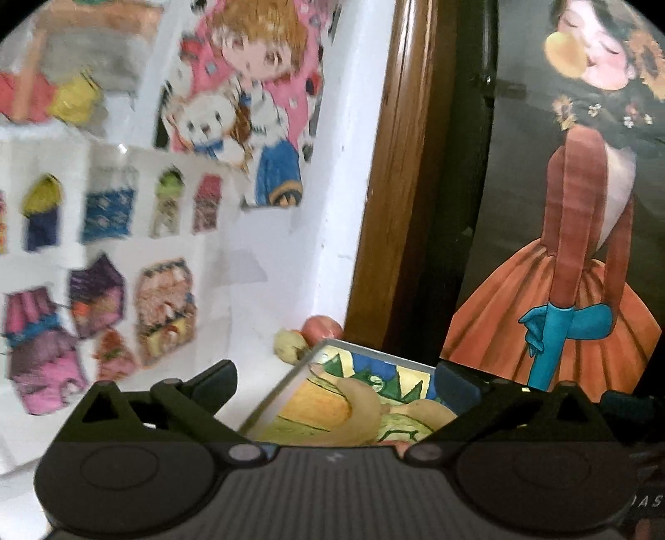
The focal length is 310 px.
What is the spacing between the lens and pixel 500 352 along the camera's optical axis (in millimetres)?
651

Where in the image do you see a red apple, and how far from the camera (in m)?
[322, 328], 0.495 m

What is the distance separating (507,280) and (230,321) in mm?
569

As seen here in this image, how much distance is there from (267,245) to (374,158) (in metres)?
0.22

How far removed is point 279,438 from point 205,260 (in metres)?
0.21

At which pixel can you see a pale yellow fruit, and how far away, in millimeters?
(289,351), 450 millimeters

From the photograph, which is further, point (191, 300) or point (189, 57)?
point (191, 300)

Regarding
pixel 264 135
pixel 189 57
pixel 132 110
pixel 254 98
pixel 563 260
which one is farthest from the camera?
pixel 563 260

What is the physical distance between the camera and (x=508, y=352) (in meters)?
0.64

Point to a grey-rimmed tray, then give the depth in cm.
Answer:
(287,380), 37.6 cm

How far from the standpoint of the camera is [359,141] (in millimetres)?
475

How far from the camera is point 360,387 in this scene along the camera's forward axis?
1.353ft

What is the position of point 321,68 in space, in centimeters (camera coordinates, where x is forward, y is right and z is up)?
(37.4, -2.1, 32.7)

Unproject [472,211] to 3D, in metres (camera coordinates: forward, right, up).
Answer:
(0.610, 0.298, 0.169)

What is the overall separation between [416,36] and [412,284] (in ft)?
1.59

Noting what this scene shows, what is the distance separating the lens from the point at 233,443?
0.202 ft

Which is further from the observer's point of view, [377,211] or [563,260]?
[563,260]

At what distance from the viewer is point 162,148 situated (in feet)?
0.73

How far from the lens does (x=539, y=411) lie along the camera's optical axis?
6.7 centimetres

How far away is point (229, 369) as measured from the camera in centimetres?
12.6
